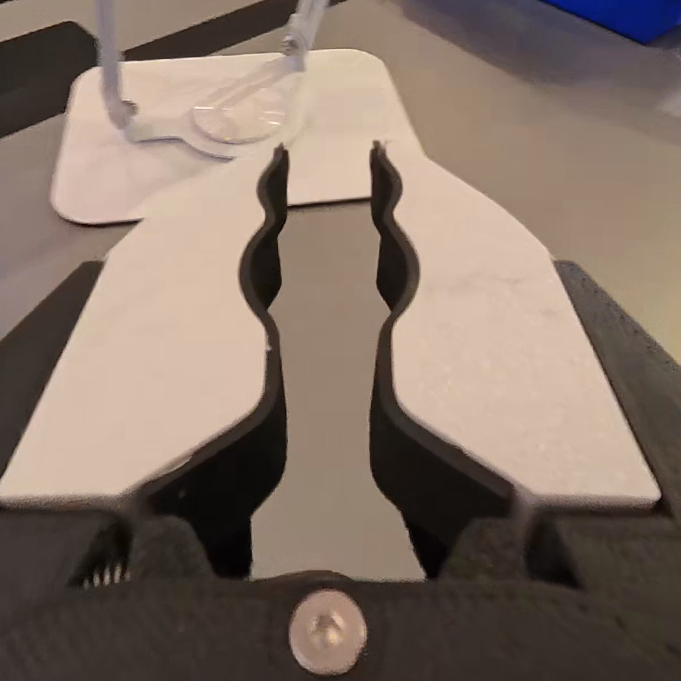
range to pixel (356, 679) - 2.1 in
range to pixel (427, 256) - 3.7 in
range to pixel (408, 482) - 3.1 in
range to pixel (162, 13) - 18.7 in
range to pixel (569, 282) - 3.5 in
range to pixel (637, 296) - 12.9 in
